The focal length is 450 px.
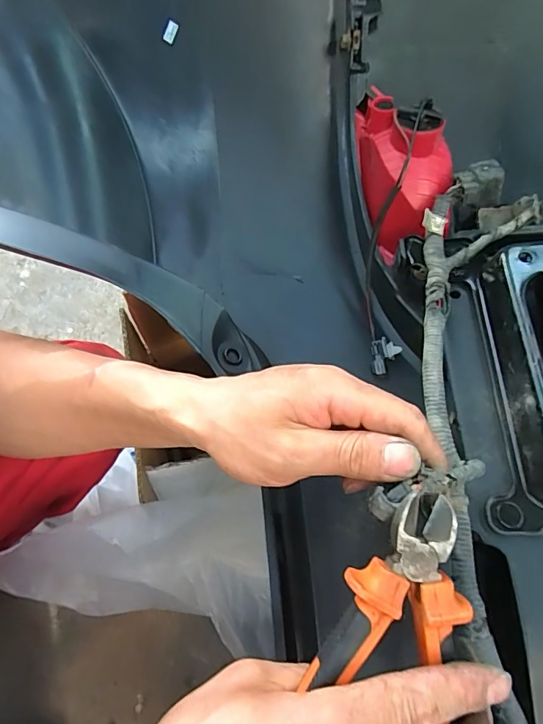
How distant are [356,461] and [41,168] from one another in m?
0.391

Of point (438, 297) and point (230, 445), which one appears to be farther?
point (438, 297)

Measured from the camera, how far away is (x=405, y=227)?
1.314 ft

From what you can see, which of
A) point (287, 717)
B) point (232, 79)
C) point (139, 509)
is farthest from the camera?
point (232, 79)

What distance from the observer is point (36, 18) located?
38.4 cm

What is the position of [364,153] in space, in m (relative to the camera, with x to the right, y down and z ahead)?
(0.088, -0.197, 0.424)

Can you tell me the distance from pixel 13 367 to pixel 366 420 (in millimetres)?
263

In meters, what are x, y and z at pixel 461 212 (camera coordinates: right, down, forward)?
(0.179, -0.141, 0.423)

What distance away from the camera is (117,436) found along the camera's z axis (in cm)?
31.9

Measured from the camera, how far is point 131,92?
16.05 inches

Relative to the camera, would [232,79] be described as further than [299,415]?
Yes

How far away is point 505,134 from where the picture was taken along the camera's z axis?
0.443 metres

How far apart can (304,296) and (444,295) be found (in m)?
0.154

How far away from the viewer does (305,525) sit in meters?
0.385

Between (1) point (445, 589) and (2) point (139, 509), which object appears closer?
(1) point (445, 589)

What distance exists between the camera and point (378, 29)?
1.388 ft

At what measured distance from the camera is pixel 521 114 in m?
0.432

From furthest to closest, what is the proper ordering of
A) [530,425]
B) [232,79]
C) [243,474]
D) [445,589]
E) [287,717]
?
[232,79], [530,425], [243,474], [445,589], [287,717]

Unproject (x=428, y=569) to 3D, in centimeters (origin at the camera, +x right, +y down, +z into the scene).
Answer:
(7.4, 9.7, 21.1)

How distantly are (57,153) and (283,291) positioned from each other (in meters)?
0.247

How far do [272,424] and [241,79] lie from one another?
36.4 cm

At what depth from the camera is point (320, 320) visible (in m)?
0.446

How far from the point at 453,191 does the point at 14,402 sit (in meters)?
0.372
